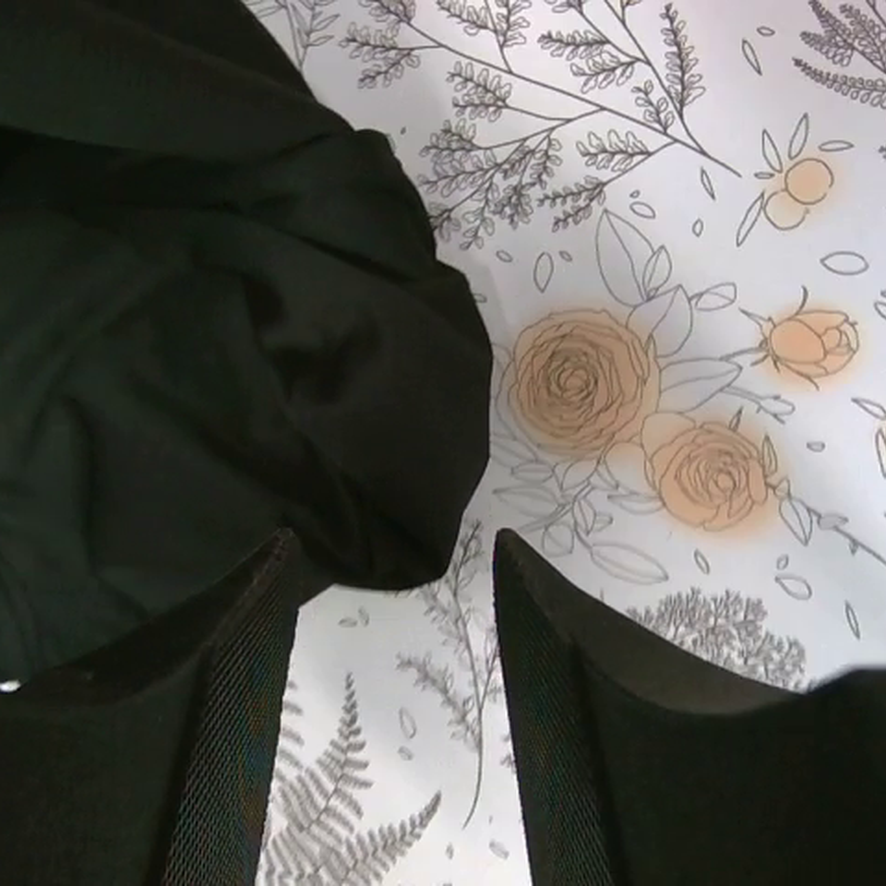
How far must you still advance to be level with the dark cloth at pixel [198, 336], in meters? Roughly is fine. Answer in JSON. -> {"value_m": 0.08}
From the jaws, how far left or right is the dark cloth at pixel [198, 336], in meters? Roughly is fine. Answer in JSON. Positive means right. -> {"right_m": -0.06}
